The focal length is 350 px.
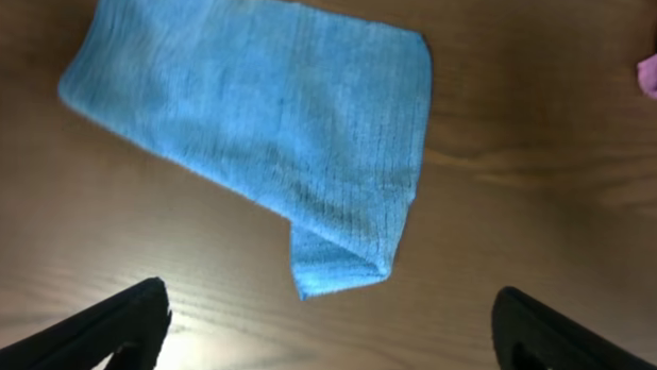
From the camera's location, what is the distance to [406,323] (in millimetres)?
301

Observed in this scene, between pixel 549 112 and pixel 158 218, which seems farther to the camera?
pixel 549 112

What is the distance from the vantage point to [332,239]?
0.891 feet

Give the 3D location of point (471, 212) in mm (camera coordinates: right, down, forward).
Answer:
(128, 24, 308)

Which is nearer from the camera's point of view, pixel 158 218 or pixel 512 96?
pixel 158 218

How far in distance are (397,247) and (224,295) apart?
0.505 feet

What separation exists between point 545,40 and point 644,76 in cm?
9.7

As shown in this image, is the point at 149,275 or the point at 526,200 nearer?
the point at 149,275

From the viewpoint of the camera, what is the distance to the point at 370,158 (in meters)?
0.29

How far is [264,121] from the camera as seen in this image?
28.6 centimetres

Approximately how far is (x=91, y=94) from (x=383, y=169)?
0.24 meters

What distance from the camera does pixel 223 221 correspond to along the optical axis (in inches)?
11.65

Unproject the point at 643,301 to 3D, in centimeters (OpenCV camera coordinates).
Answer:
(29.0, 10.7, 31.4)

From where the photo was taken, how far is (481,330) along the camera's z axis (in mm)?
305

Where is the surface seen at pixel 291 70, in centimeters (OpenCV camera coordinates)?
(-3.0, -9.4, 28.3)

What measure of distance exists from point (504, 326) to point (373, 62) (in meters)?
0.26

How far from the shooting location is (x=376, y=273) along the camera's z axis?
0.28 meters

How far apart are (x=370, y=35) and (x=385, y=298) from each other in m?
0.23

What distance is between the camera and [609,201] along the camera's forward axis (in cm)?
31.6

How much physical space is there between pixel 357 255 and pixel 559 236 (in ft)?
0.62

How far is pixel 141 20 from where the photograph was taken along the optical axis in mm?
292
